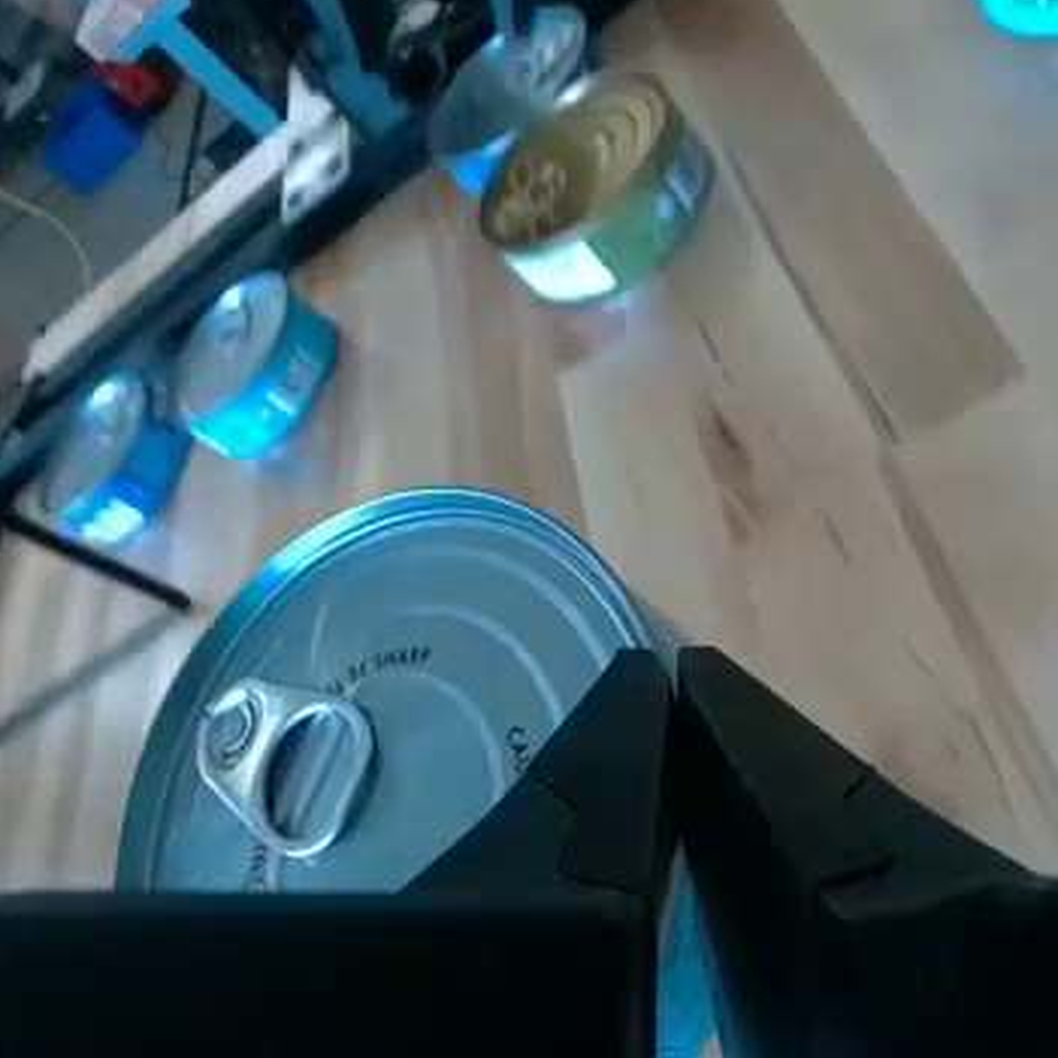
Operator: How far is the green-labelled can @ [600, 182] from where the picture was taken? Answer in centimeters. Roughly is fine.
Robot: 34 centimeters, roughly.
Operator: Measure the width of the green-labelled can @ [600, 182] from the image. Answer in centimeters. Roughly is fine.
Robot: Probably around 8 centimeters.
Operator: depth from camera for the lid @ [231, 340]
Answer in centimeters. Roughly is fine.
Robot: It's 46 centimeters away.
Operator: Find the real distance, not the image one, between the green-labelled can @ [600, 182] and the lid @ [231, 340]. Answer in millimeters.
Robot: I get 214 millimeters.
